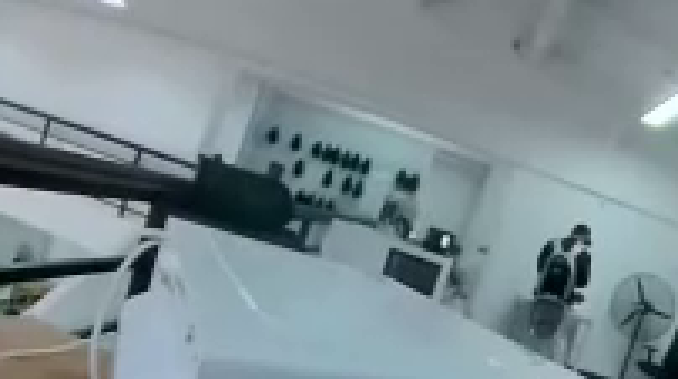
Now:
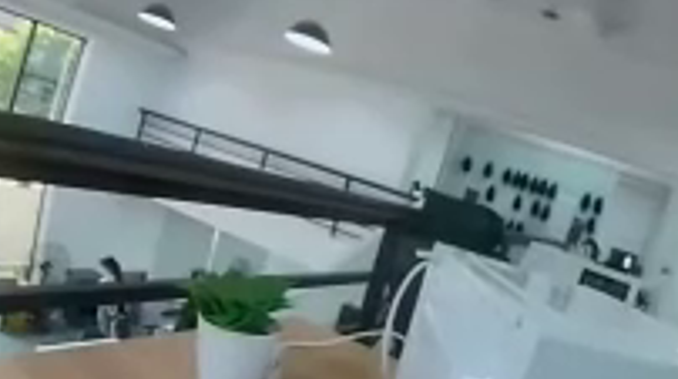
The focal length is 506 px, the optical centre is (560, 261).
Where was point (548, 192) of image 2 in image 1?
[361, 168]
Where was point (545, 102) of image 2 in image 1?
[359, 72]
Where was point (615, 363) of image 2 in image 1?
out of view
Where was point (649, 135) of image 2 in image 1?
[467, 111]
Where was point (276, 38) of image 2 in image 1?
out of view
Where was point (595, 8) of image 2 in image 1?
out of view
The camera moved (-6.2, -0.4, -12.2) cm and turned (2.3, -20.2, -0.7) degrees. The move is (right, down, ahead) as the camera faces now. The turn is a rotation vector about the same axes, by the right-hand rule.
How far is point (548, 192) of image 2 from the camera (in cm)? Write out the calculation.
Same point in image 1: (361, 168)
Lens distortion: too large to triangulate
Estimated depth ≈ 577.6 cm
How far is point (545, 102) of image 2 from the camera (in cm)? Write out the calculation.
Same point in image 1: (359, 72)
Lens distortion: too large to triangulate
Estimated depth ≈ 555.1 cm
